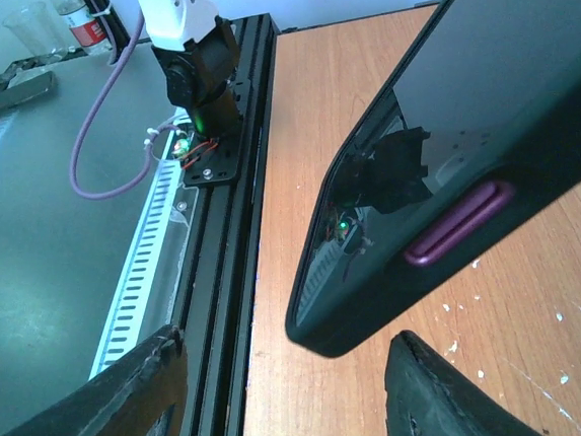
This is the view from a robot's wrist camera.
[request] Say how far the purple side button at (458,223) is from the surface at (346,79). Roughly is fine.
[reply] 538 millimetres
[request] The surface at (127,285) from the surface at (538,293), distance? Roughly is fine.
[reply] 394 millimetres
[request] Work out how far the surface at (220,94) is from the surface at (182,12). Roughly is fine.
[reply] 113 millimetres
